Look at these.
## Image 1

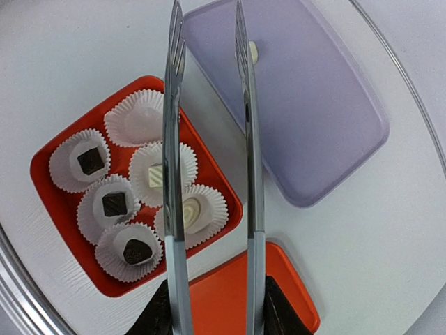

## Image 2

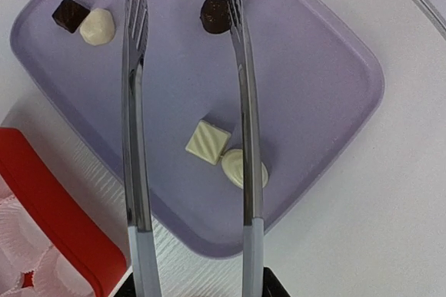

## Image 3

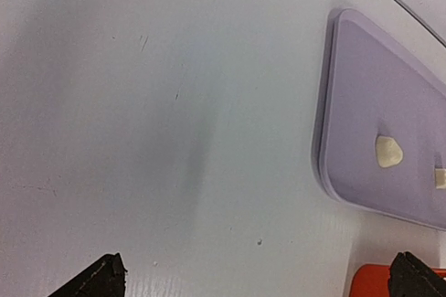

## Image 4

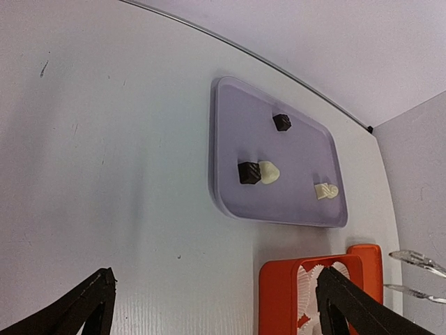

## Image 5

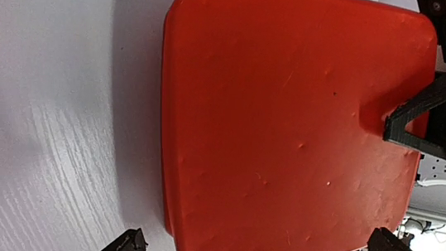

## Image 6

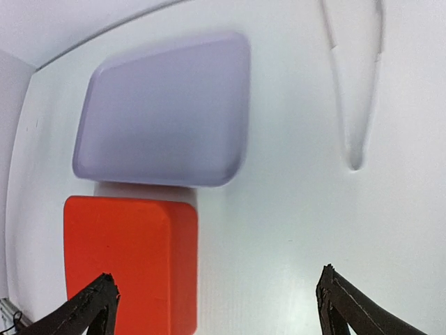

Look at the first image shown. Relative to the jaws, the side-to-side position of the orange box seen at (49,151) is 194 mm left.
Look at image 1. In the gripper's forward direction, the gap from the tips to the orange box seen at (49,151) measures 157 mm.
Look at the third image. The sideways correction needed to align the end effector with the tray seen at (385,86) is 151 mm right.
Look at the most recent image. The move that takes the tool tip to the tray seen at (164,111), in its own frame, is 72 mm left, 14 mm up and 266 mm forward.
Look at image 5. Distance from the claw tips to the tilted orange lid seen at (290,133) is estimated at 71 mm.
